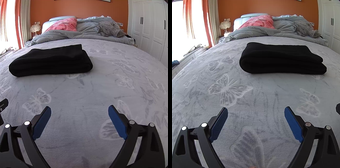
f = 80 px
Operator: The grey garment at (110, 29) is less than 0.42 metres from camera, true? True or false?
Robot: false
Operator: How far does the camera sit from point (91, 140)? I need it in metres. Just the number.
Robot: 0.104
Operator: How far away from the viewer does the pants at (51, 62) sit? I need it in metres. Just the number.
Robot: 0.220
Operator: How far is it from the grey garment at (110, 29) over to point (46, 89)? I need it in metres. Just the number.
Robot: 1.314
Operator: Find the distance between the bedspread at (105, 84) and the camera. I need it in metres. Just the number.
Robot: 0.214
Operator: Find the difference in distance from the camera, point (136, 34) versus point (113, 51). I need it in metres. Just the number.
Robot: 1.011
